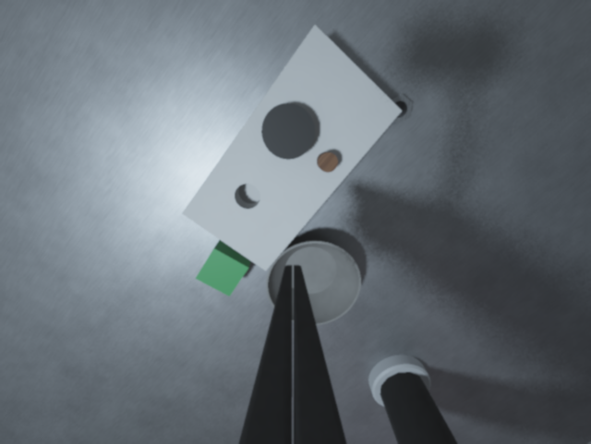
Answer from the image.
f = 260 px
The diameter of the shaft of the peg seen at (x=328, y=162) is 0.7 inches.
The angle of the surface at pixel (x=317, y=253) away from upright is 89 deg.
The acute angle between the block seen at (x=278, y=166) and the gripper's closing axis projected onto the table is 51 deg.
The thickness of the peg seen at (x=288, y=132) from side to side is 1.8 inches.
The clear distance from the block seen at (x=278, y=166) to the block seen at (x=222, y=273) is 0.7 inches.
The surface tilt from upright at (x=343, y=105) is 90 deg.
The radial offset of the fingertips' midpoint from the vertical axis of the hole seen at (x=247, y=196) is 1.8 inches.
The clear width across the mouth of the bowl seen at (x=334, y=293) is 4.3 inches.
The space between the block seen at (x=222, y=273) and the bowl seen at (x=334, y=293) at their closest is 0.9 inches.
